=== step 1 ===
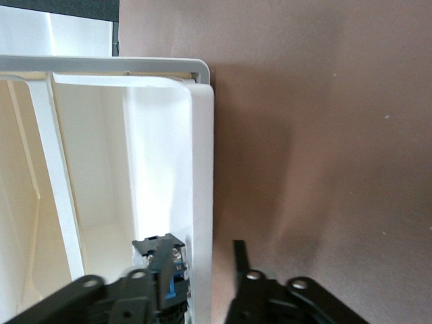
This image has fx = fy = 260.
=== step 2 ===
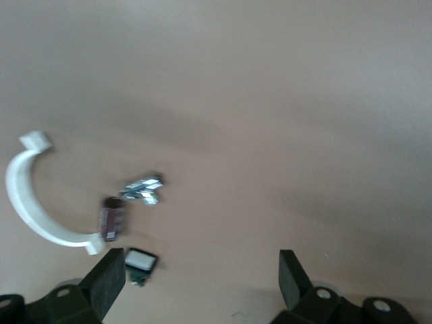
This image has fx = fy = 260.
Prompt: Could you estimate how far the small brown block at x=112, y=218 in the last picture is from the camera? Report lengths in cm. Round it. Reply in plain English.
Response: From the lens, the small brown block at x=112, y=218 in the last picture is about 36 cm away.

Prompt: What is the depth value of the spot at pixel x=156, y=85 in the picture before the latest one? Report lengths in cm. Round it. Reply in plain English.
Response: From the lens, the spot at pixel x=156, y=85 in the picture before the latest one is about 16 cm away.

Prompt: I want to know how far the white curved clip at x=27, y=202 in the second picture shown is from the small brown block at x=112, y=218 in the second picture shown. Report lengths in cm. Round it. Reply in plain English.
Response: Between the white curved clip at x=27, y=202 in the second picture shown and the small brown block at x=112, y=218 in the second picture shown, the distance is 15 cm.

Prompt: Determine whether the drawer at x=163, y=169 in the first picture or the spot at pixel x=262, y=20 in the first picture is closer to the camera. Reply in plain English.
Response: Of the drawer at x=163, y=169 in the first picture and the spot at pixel x=262, y=20 in the first picture, the lower depth value goes to the spot at pixel x=262, y=20 in the first picture.

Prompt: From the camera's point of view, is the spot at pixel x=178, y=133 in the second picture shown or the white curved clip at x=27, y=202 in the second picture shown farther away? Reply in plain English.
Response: Given the white curved clip at x=27, y=202 in the second picture shown and the spot at pixel x=178, y=133 in the second picture shown, the farther one from the lens is the white curved clip at x=27, y=202 in the second picture shown.

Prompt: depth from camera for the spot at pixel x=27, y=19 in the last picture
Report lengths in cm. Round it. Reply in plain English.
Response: The z-distance from the camera to the spot at pixel x=27, y=19 in the last picture is 31 cm.

